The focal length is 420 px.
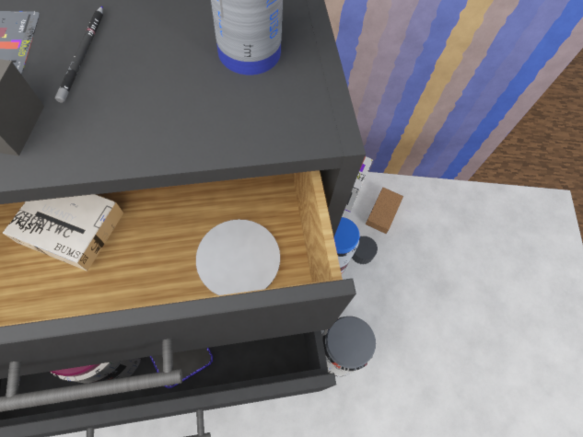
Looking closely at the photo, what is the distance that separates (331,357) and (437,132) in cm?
87.0

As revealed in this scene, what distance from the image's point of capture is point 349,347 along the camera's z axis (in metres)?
0.64

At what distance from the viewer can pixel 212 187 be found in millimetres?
495

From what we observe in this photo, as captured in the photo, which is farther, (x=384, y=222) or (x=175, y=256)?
(x=384, y=222)

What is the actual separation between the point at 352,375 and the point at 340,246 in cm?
24.3

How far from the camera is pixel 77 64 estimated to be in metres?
0.35

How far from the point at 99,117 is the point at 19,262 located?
21.6 cm

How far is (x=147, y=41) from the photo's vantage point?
370mm

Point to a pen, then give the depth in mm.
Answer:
(79,56), 350 mm

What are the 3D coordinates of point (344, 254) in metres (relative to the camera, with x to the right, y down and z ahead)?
(0.089, 0.060, 0.700)

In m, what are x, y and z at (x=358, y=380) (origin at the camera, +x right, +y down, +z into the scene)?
(0.119, 0.286, 0.744)

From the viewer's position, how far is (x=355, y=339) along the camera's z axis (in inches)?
25.32

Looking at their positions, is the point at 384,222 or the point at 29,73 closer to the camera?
the point at 29,73

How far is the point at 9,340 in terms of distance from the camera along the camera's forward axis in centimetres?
27.9

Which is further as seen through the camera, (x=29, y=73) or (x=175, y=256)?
(x=175, y=256)

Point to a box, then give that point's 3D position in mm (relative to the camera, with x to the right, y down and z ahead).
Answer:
(384, 210), at (190, -17, 863)

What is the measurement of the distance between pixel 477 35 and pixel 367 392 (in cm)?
79.7

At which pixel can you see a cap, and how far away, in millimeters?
[365,250], 815 millimeters

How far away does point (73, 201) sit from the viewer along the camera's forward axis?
44.7cm

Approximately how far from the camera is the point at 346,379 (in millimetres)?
744
